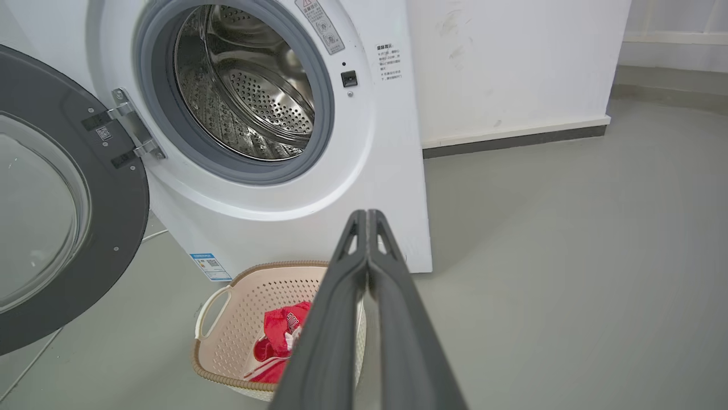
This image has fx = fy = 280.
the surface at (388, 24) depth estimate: 366 millimeters
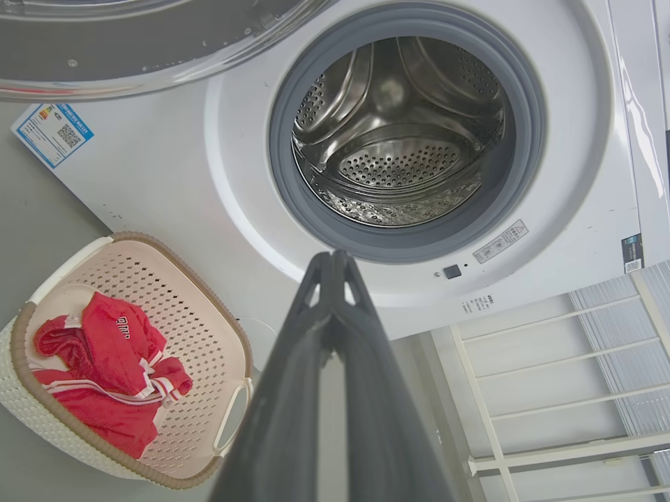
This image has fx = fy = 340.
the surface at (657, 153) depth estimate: 389 millimeters
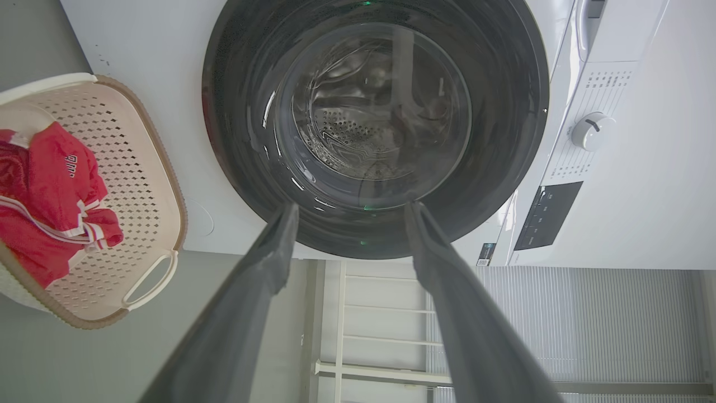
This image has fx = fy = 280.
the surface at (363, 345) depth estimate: 2043 millimeters
